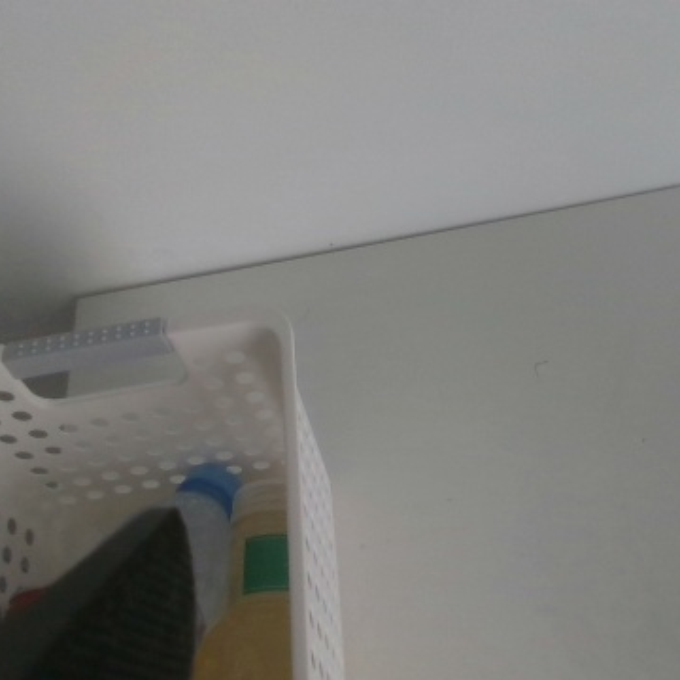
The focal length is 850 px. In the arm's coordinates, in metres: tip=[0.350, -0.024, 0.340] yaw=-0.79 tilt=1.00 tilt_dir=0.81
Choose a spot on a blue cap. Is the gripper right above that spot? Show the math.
Blue cap: pixel (210, 490)
Spot straight below the gripper: below the picture
Gap right in the picture ≈ -0.146 m
Gap up in the picture ≈ 0.167 m
Picture right, in the arm's axes = (cos(yaw), sin(yaw)) = (cos(-0.79), sin(-0.79)) = (0.704, -0.710)
Picture up, in the arm's axes = (-sin(yaw), cos(yaw)) = (0.710, 0.704)
Move = gap right × picture right + gap up × picture up = -0.146 × (0.704, -0.710) + 0.167 × (0.710, 0.704) = (0.016, 0.221) m
Target = tip + move = (0.350, -0.024) + (0.016, 0.221) = (0.366, 0.197) m
Length of the move = √(0.016² + 0.221²) = 0.222 m
Lined up (within 0.02 m)? 0.222 ≥ 0.02, so no
